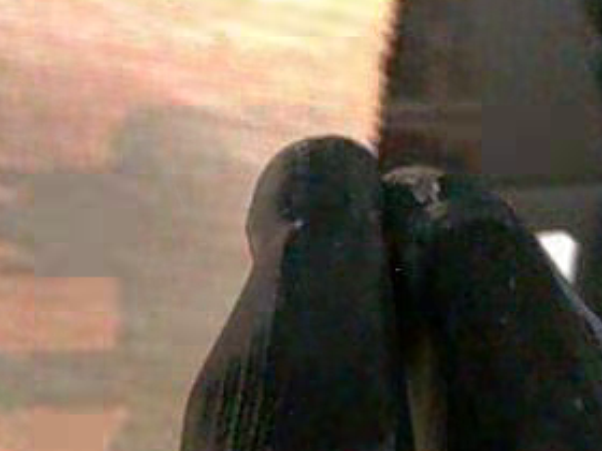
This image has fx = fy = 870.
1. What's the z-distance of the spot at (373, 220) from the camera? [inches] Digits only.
3
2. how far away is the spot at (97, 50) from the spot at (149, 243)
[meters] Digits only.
0.04
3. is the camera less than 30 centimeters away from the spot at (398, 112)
Yes
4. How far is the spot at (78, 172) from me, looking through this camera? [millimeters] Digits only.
168
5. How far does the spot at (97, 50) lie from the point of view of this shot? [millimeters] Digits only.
159
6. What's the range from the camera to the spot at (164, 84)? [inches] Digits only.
6
